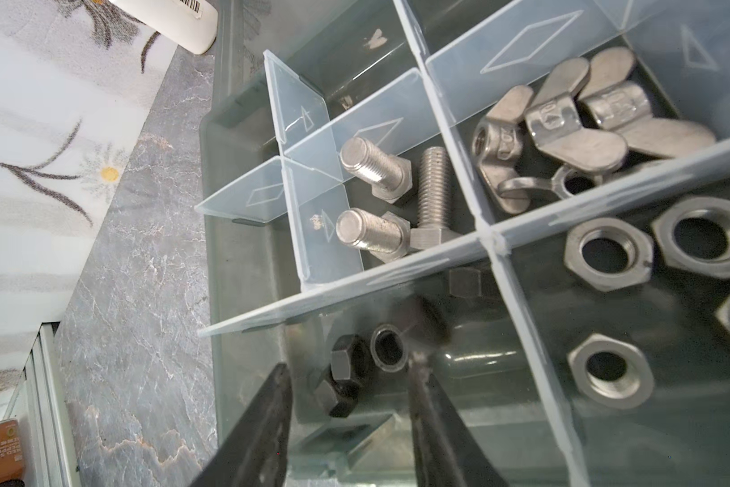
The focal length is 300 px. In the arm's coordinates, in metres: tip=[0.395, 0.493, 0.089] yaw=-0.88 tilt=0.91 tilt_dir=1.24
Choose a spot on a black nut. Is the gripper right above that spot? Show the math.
Black nut: pixel (350, 351)
Going straight down, the gripper lands at: (412, 353)
Offset right in the image ≈ -0.032 m
Offset up in the image ≈ -0.001 m
Image right, in the arm's axes = (cos(yaw), sin(yaw)) = (cos(-0.88), sin(-0.88)) = (0.637, -0.771)
Image up, in the arm's axes = (-sin(yaw), cos(yaw)) = (0.771, 0.637)
Move = offset right * image right + offset up * image up = -0.032 * (0.637, -0.771) + (-0.001) * (0.771, 0.637) = (-0.021, 0.024) m
Target = tip + move = (0.395, 0.493) + (-0.021, 0.024) = (0.374, 0.517) m
Distance to move = sqrt((-0.021)^2 + 0.024^2) = 0.032 m
Lined up (within 0.02 m)? 0.032 >= 0.02, so no
